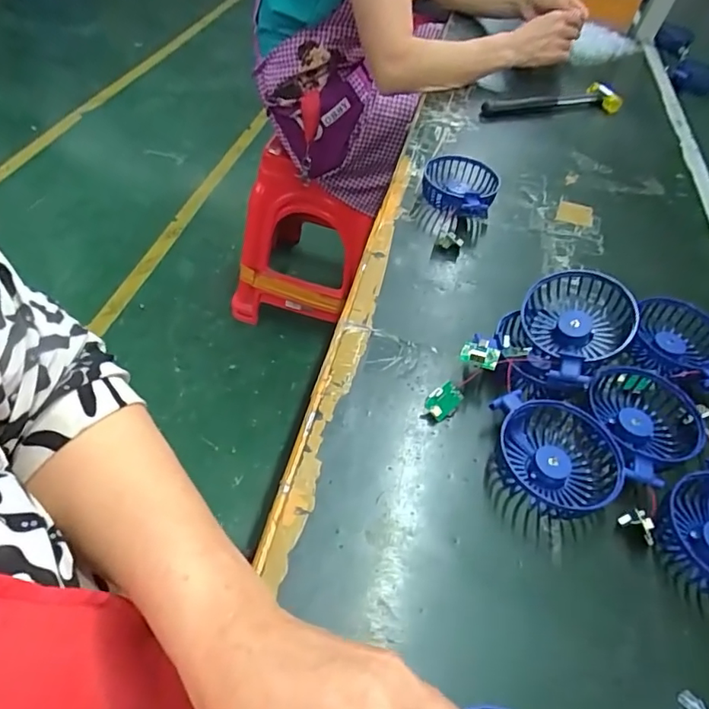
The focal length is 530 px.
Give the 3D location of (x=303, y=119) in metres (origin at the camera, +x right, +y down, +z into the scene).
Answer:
(-0.088, -0.409, 0.922)

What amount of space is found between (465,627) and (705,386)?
293 millimetres

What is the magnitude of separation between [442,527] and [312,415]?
129 mm

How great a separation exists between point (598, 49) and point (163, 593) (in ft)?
3.68

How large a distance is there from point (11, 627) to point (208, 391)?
3.566 ft

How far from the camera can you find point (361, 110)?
37.03 inches

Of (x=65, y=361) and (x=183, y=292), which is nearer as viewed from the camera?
(x=65, y=361)

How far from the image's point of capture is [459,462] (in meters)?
0.41

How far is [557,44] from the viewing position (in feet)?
2.74

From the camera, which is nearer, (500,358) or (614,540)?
(614,540)

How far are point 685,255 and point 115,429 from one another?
60.4 centimetres

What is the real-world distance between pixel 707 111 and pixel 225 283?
4.211ft

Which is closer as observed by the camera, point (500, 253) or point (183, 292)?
point (500, 253)

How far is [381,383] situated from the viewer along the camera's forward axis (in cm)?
44.5

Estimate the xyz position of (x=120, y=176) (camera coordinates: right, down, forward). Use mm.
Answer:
(-770, -587, 1739)

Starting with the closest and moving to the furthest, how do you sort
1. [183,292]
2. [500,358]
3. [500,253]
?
[500,358]
[500,253]
[183,292]

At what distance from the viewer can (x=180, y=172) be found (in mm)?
1663

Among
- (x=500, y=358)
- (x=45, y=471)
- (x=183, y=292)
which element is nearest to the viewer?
(x=45, y=471)

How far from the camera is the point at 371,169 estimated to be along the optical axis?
101.8 centimetres

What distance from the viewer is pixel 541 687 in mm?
313

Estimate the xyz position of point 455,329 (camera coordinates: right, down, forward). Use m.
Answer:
(0.093, -0.023, 0.488)

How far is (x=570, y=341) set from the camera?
1.454 feet

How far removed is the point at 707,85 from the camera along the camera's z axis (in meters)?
0.95
